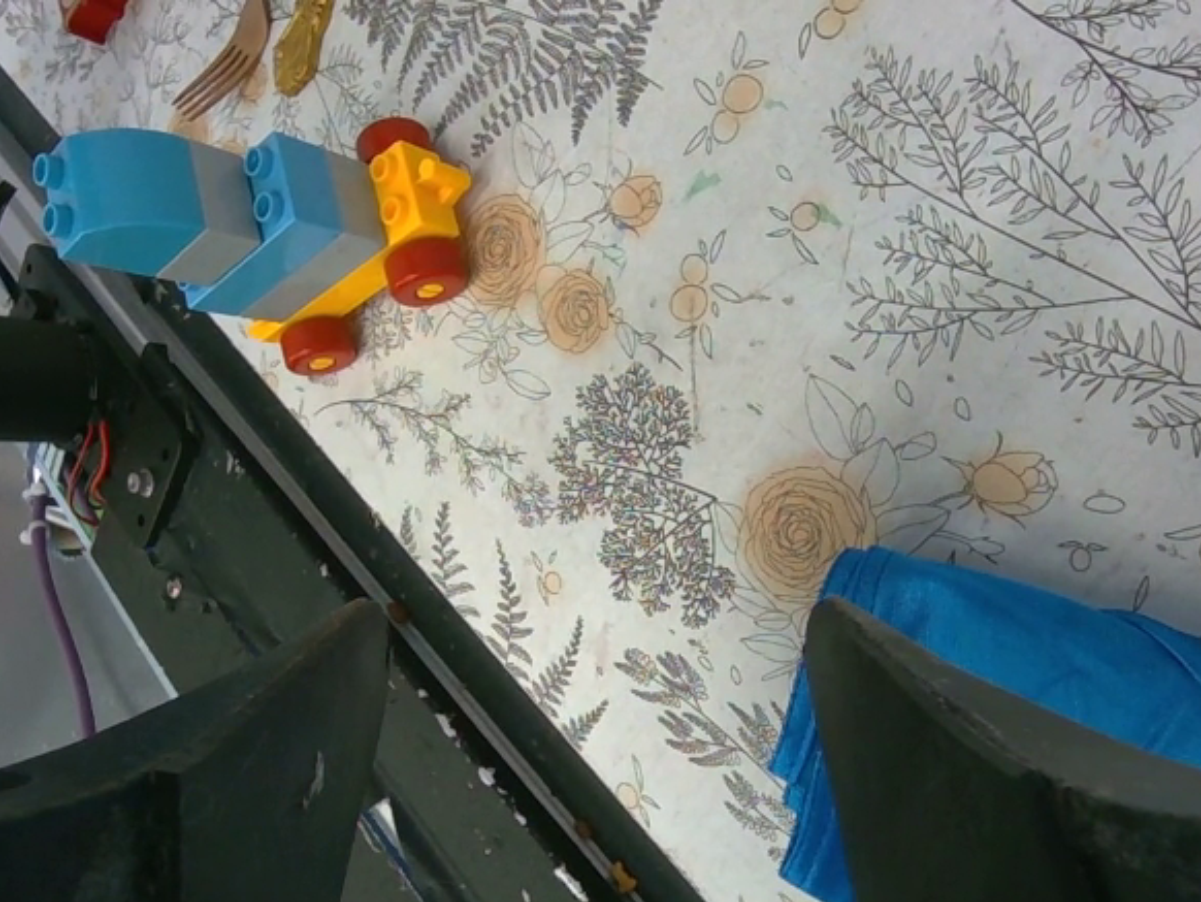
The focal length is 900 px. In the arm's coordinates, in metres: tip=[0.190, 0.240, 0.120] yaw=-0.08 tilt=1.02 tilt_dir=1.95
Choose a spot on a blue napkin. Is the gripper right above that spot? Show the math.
Blue napkin: pixel (1191, 700)
Spot straight below the gripper: (849, 570)
Error right in the picture ≈ 0.080 m
Error up in the picture ≈ -0.024 m
Picture right, in the arm's axes = (cos(yaw), sin(yaw)) = (cos(-0.08), sin(-0.08)) = (0.997, -0.080)
Picture up, in the arm's axes = (-sin(yaw), cos(yaw)) = (0.080, 0.997)
Move = error right × picture right + error up × picture up = 0.080 × (0.997, -0.080) + (-0.024) × (0.080, 0.997) = (0.078, -0.030) m
Target = tip + move = (0.190, 0.240) + (0.078, -0.030) = (0.268, 0.210) m
Distance to move = √(0.078² + (-0.030)²) = 0.084 m
Lined up (within 0.02 m)? 0.084 ≥ 0.02, so no
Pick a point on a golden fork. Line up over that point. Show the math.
Golden fork: pixel (223, 73)
Spot straight below the gripper: (849, 570)
Error right in the picture ≈ -0.285 m
Error up in the picture ≈ 0.215 m
Picture right, in the arm's axes = (cos(yaw), sin(yaw)) = (cos(-0.08), sin(-0.08)) = (0.997, -0.080)
Picture up, in the arm's axes = (-sin(yaw), cos(yaw)) = (0.080, 0.997)
Move = error right × picture right + error up × picture up = -0.285 × (0.997, -0.080) + 0.215 × (0.080, 0.997) = (-0.267, 0.237) m
Target = tip + move = (0.190, 0.240) + (-0.267, 0.237) = (-0.077, 0.477) m
Distance to move = √((-0.267)² + 0.237²) = 0.357 m
Lined up already (within 0.02 m)? 0.357 ≥ 0.02, so no
